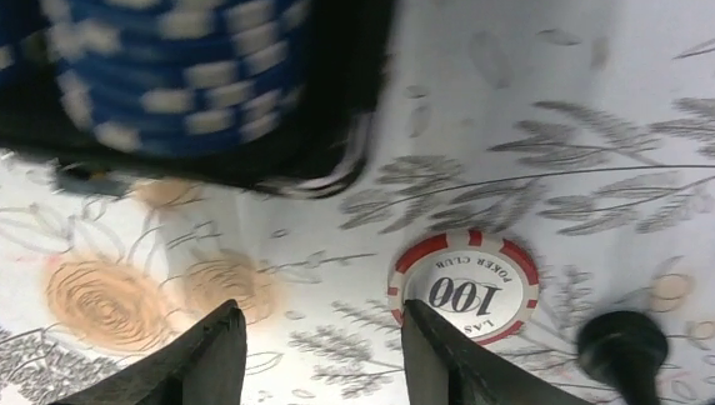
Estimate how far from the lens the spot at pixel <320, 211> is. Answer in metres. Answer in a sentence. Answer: The spot at pixel <320, 211> sits about 0.139 m away.
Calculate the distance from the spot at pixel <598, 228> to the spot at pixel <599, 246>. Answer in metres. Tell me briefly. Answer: Straight line: 0.006 m.
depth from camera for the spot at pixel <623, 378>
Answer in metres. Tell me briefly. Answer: Approximately 0.143 m.
